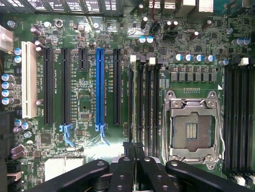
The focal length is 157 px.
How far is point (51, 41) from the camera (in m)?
0.190
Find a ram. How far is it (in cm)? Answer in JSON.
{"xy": [134, 100], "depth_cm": 18.8}
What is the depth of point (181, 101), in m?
0.197
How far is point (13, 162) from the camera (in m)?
0.189
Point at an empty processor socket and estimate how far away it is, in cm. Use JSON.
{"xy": [191, 129], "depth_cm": 20.1}
